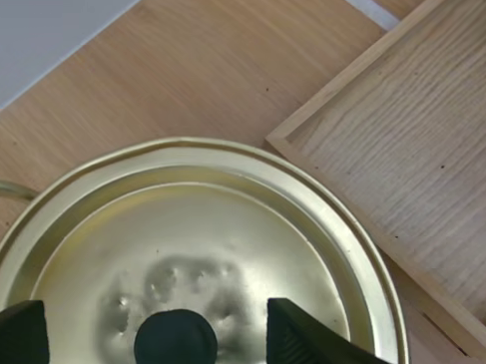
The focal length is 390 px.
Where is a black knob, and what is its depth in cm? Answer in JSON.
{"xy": [176, 346], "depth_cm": 12.9}
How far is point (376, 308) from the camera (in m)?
0.147
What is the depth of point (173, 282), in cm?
15.2
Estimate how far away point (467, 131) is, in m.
0.228
